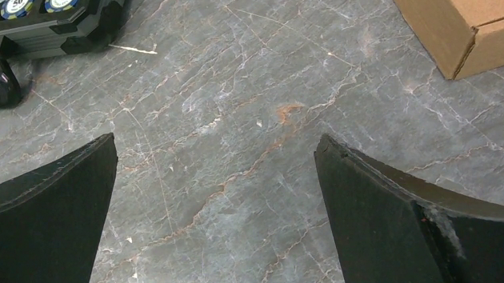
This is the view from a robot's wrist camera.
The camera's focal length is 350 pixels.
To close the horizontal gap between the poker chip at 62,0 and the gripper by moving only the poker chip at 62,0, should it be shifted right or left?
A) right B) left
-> A
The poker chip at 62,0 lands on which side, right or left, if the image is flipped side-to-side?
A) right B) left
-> A
